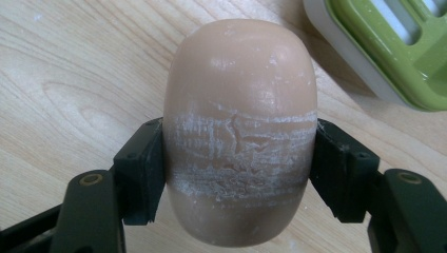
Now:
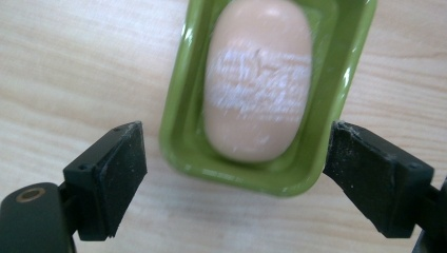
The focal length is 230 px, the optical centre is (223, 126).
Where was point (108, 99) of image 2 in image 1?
out of view
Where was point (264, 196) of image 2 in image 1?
[357, 114]
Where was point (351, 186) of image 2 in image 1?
on the gripper
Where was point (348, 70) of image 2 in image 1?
moved
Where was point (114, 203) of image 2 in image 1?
on the gripper
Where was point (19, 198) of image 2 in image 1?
on the gripper
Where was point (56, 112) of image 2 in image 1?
out of view
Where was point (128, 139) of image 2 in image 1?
on the gripper
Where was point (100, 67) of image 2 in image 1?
out of view
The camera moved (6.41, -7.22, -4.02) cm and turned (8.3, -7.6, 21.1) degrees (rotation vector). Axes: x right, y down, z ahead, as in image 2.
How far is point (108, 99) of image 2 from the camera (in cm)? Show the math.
Match in image 1: out of view, so can't triangulate
Estimated depth ≈ 15.1 cm
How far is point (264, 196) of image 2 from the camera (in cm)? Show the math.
Match in image 1: (357, 114)
Lens distortion: small
Corrected for the turn = (357, 114) rotated by (-8.3, 7.6, -21.1) degrees = (390, 90)
Shift in x = 390 − 264 = 126 px
Pixels from centre = 390 − 223 = 167 px
Depth = (focal length × move right − pixels from centre × move ahead) ÷ shift = (230 × 6.41 − 167 × (-4.02)) ÷ 126 = (1474.3 − (-671.34)) ÷ 126 = 2145.64 ÷ 126 = 17.0 cm
